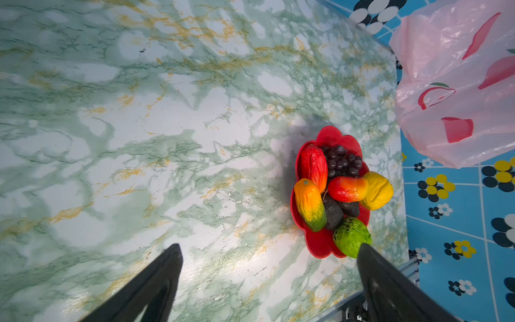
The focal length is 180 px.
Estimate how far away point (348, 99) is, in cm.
51.6
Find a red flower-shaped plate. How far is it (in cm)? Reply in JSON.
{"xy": [320, 245], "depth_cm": 36.2}
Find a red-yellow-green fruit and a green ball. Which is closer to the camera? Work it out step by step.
Red-yellow-green fruit: pixel (308, 198), depth ≈ 29.4 cm
Green ball: pixel (351, 234), depth ≈ 35.2 cm
Compare the depths: 29.4 < 35.2
Answer: red-yellow-green fruit
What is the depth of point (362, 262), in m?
0.09
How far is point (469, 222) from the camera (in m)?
0.56
